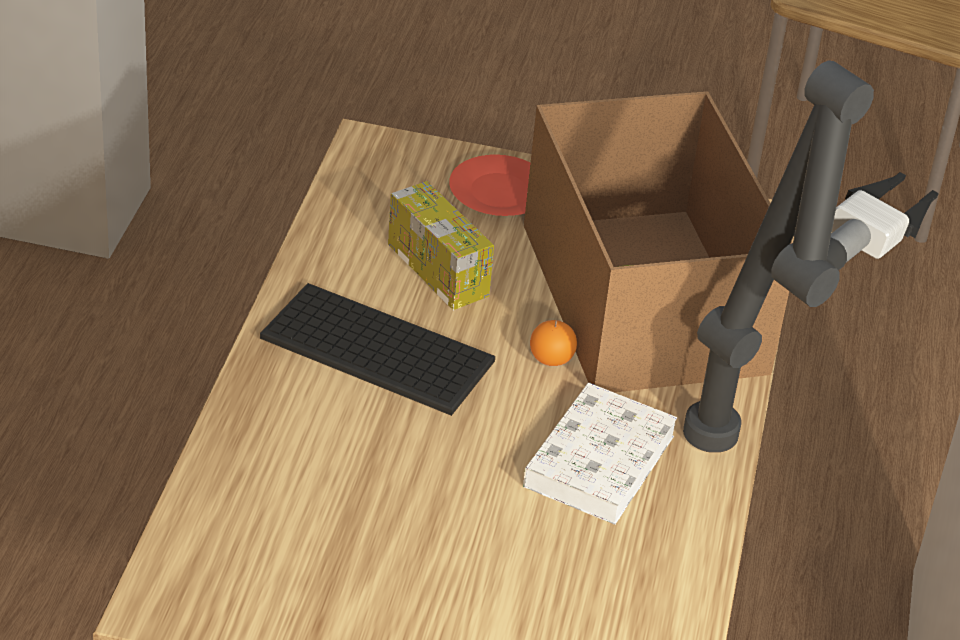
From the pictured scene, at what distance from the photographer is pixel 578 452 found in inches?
109.80

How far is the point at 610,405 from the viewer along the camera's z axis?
2.86 m

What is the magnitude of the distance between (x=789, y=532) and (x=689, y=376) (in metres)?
0.93

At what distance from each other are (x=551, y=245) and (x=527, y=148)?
5.199 feet

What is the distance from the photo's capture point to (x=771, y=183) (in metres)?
4.59

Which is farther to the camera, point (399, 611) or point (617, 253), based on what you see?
point (617, 253)

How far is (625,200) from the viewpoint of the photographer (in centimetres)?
321.6

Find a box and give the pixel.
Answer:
(440,245)

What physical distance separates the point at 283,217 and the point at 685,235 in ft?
4.49

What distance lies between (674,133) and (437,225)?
392mm

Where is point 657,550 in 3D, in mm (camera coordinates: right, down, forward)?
(225, 292, 2712)

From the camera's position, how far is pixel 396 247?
10.265 ft

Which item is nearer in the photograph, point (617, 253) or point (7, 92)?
point (617, 253)

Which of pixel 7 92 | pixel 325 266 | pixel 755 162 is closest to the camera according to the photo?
pixel 325 266

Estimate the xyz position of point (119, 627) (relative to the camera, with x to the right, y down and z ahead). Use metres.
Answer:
(-0.430, 0.367, 2.551)

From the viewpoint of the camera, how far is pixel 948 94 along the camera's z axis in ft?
16.10

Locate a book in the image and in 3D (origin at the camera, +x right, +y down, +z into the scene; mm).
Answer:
(600,453), at (157, 174, 2790)

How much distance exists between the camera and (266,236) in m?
4.33

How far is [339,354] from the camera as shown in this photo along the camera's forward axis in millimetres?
2930
